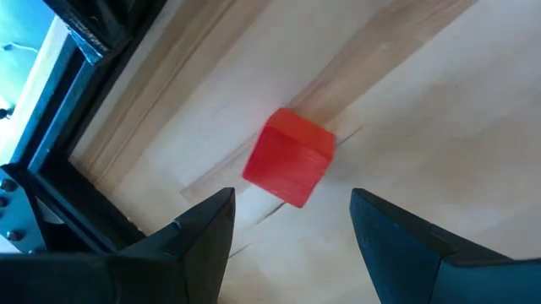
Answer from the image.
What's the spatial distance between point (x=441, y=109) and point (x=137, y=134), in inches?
6.3in

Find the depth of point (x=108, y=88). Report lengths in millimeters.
152mm

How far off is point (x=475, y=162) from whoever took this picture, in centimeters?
11.9cm

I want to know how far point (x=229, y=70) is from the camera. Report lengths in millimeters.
133mm

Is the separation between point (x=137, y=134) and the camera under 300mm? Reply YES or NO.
YES

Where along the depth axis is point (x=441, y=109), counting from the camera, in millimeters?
115mm

